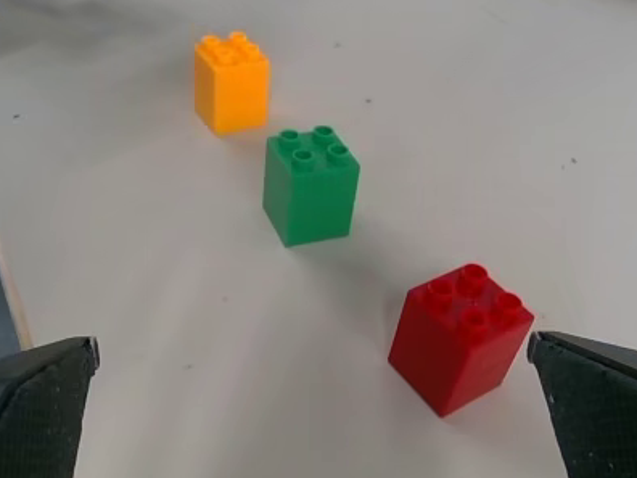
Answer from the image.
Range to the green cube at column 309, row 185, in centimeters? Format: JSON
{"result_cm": 26.2}

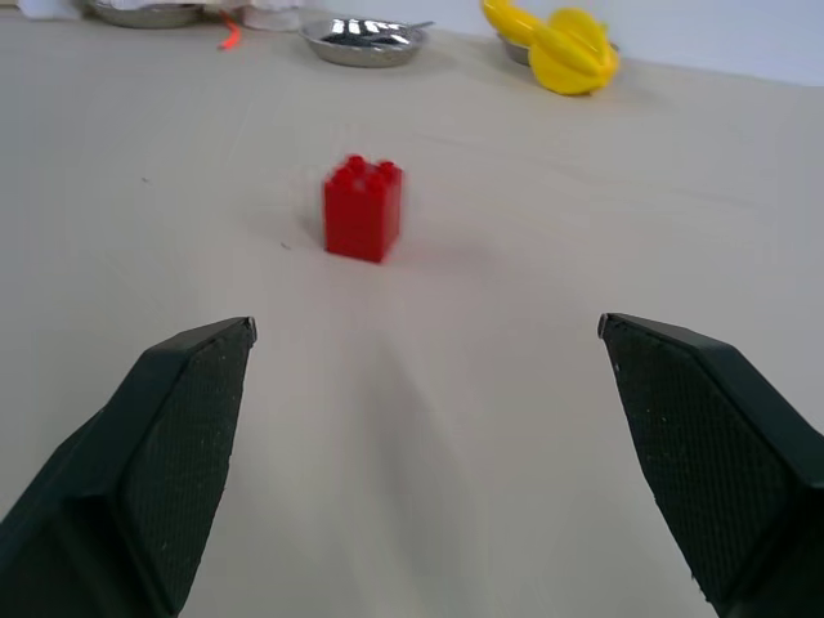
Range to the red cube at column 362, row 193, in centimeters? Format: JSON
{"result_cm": 22.8}

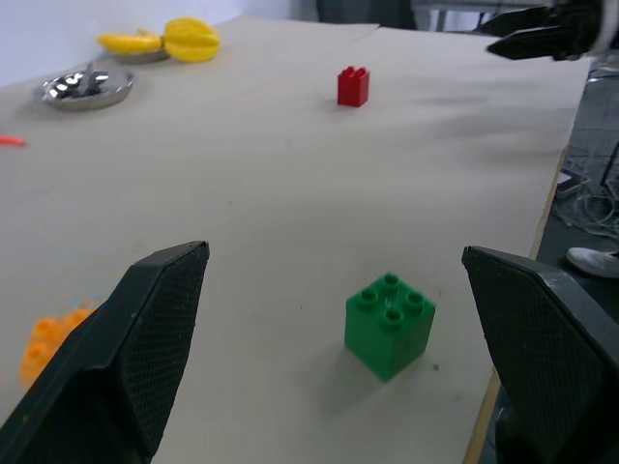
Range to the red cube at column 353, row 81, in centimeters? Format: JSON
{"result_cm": 45.7}

